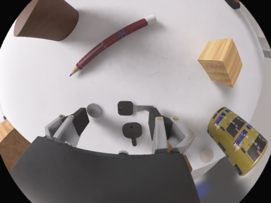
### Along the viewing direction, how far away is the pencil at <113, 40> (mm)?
About 71 mm

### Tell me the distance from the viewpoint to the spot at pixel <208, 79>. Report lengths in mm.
About 96 mm

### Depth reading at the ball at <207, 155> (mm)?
About 135 mm

